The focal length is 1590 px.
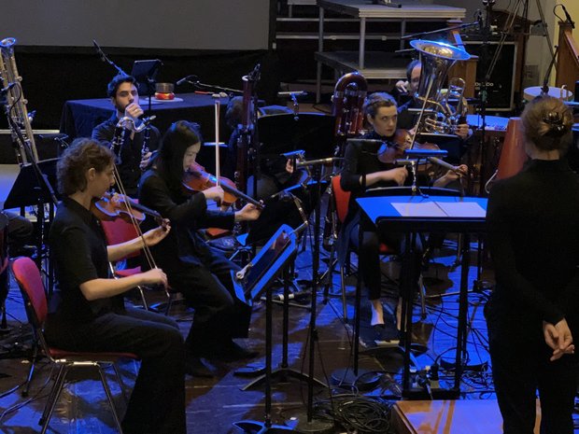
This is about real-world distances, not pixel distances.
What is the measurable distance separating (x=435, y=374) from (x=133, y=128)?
4003 millimetres

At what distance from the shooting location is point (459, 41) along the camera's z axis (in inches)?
492

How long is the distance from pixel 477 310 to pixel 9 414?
372 centimetres

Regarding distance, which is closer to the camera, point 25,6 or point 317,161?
point 317,161

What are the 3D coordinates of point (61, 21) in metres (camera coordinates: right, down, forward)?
(-2.51, -2.16, 17.53)

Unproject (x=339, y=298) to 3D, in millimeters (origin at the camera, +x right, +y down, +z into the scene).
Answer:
(334, 543, 10634)

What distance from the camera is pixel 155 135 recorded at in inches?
462

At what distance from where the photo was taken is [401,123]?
1169 centimetres

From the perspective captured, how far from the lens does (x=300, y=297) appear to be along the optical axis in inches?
413

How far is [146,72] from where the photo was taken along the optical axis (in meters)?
12.7

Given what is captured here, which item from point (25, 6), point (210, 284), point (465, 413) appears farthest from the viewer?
point (25, 6)

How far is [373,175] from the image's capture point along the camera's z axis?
9.59m

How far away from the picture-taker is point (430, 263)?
38.9 ft

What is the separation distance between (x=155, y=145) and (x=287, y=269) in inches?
204

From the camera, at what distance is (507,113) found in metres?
18.1

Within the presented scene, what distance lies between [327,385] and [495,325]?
2930 millimetres

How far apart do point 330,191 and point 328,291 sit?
685 millimetres

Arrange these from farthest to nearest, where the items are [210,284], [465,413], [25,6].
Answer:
[25,6] → [210,284] → [465,413]

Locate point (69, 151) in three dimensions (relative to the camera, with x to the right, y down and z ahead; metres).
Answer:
(-0.97, -0.29, 6.99)

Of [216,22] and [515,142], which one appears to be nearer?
[515,142]

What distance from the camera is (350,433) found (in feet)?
23.9

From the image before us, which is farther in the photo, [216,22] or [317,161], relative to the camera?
[216,22]

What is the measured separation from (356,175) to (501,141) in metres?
3.20
